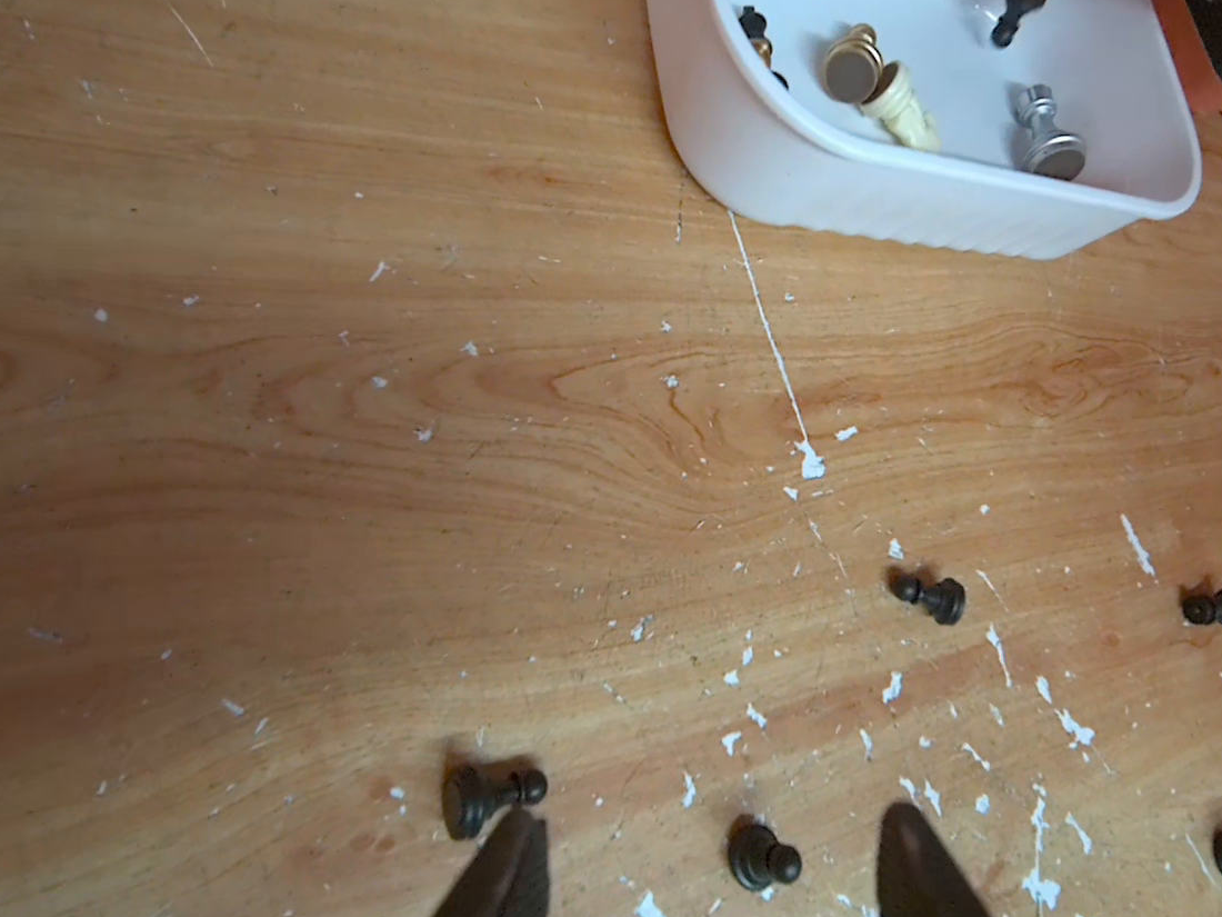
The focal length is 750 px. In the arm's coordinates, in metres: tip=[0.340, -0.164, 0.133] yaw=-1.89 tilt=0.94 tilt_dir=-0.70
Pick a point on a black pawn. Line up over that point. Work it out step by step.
Black pawn: pixel (478, 794)
Spot straight below the gripper: (502, 789)
Error right in the picture ≈ -0.009 m
Error up in the picture ≈ 0.000 m
Picture right, in the arm's axes = (cos(yaw), sin(yaw)) = (cos(-1.89), sin(-1.89)) = (-0.314, -0.949)
Picture up, in the arm's axes = (-sin(yaw), cos(yaw)) = (0.949, -0.314)
Move = error right × picture right + error up × picture up = -0.009 × (-0.314, -0.949) + 0.000 × (0.949, -0.314) = (0.003, 0.009) m
New position = tip + move = (0.340, -0.164) + (0.003, 0.009) = (0.343, -0.155) m
Distance to move = √(0.003² + 0.009²) = 0.009 m
Lined up before moving (within 0.02 m)? 0.009 < 0.02, so yes
